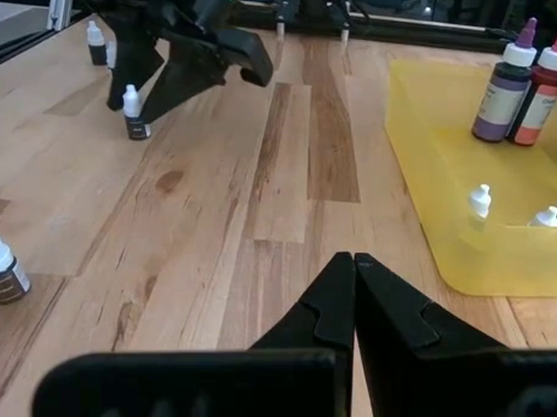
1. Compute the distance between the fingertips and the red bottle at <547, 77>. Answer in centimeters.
37.7
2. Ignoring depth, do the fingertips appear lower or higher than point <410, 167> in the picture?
lower
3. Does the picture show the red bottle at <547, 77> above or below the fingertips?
above
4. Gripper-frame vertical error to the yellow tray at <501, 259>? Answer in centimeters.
5.7 down
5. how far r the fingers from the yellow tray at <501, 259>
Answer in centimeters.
15.8
